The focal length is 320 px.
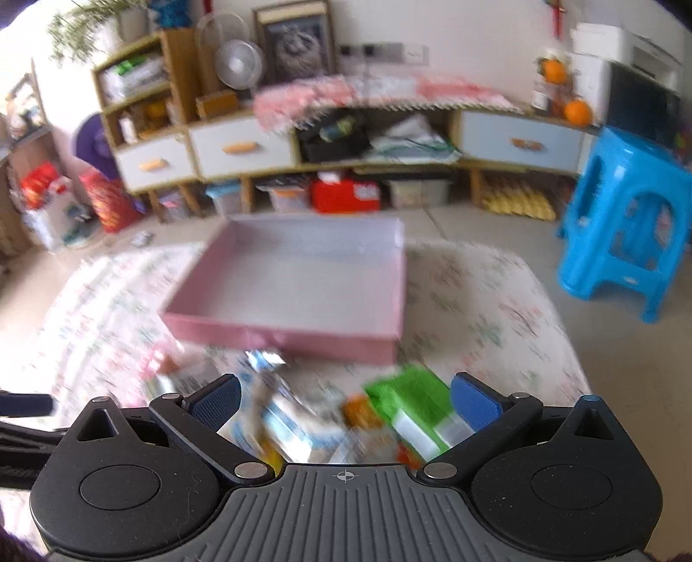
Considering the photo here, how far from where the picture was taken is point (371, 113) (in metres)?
0.972

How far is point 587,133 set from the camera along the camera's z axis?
771mm

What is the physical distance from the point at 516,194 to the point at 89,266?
136.7 cm

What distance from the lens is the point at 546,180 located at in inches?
46.38

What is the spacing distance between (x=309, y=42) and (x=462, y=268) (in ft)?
3.454

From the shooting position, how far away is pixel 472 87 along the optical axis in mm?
822

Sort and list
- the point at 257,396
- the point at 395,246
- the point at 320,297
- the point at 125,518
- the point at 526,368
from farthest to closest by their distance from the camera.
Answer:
1. the point at 395,246
2. the point at 320,297
3. the point at 526,368
4. the point at 257,396
5. the point at 125,518

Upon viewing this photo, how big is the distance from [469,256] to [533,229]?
2.573 ft

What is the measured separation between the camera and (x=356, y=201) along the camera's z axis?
109.1 centimetres

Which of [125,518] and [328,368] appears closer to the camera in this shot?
[125,518]

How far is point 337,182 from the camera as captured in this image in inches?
41.40

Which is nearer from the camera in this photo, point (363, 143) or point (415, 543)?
point (415, 543)

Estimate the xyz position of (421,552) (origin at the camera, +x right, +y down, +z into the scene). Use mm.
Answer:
(11, 38, 36)

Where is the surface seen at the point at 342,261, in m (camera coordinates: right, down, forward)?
(-0.006, -0.048, 0.422)

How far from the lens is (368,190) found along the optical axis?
106.2cm

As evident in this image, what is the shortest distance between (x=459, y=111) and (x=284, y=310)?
33.75 inches

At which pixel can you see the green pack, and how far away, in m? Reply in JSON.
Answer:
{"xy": [415, 410], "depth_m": 0.215}

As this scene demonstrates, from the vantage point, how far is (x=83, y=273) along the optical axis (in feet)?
1.537
